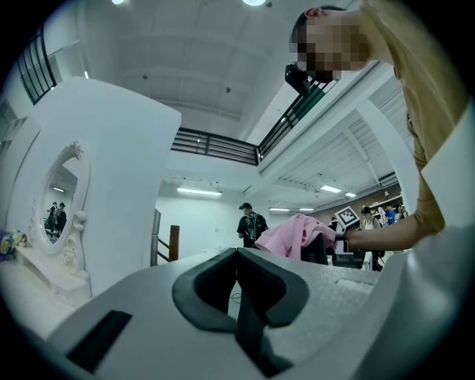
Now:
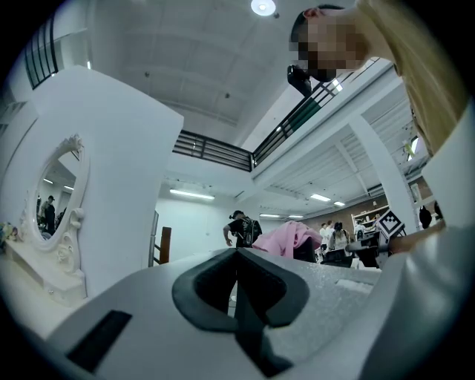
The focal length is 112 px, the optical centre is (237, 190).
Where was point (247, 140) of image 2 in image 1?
[252, 133]
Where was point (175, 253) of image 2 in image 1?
[184, 251]
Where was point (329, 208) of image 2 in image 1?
[341, 200]
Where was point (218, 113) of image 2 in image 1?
[220, 109]
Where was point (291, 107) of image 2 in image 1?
[294, 97]
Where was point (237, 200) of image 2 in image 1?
[245, 195]
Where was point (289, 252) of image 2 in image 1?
[296, 251]
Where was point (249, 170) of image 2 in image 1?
[256, 164]
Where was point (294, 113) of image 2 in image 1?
[298, 102]
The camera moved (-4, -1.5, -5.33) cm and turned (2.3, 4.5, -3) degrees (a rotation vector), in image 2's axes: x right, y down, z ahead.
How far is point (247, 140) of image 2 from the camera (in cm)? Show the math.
Match in image 1: (252, 133)
Lens distortion: small
Without the rotation = (252, 133) rotated by (-2.3, -4.5, 3) degrees = (246, 140)
Shift in x = 246 - 247 = -1 px, too small to triangulate
Estimated depth ~ 503.5 cm
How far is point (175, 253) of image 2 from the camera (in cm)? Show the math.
Match in image 1: (184, 251)
Lens distortion: too large to triangulate
Estimated depth ~ 257.1 cm
